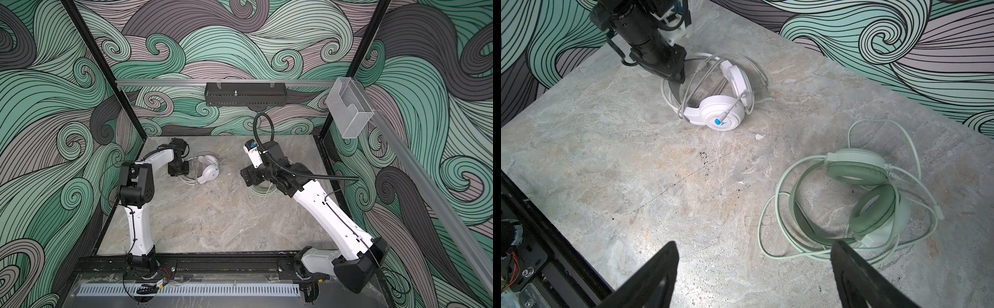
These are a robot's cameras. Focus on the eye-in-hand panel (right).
The distance separating the mint headphones at x=876, y=217 from the fingertips is 278 mm.
